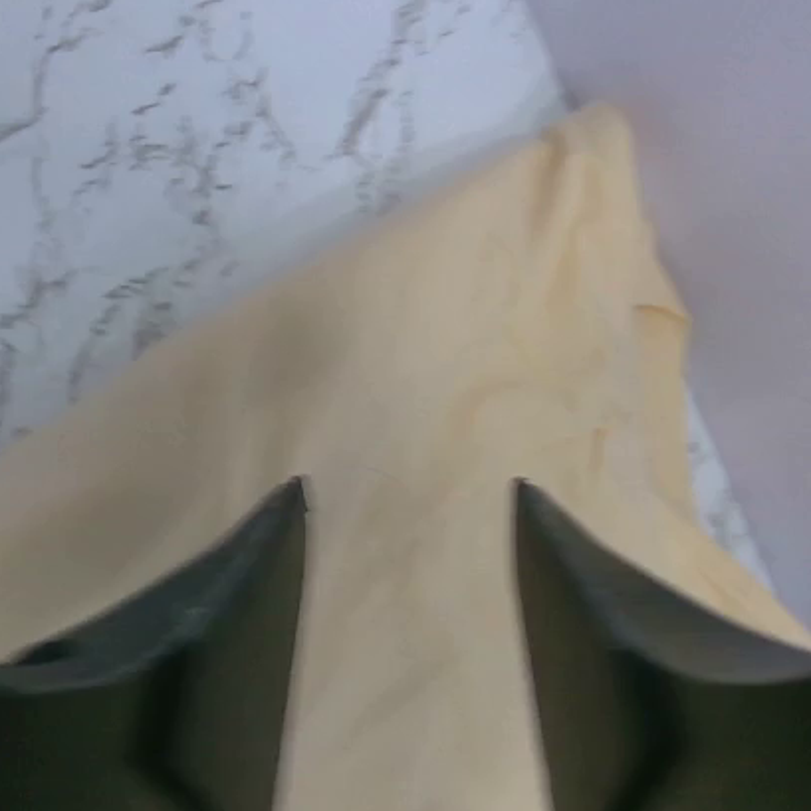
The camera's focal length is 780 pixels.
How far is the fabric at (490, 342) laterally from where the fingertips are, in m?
right: 0.024 meters
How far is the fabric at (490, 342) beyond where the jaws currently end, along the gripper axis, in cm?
approx. 8.3 centimeters
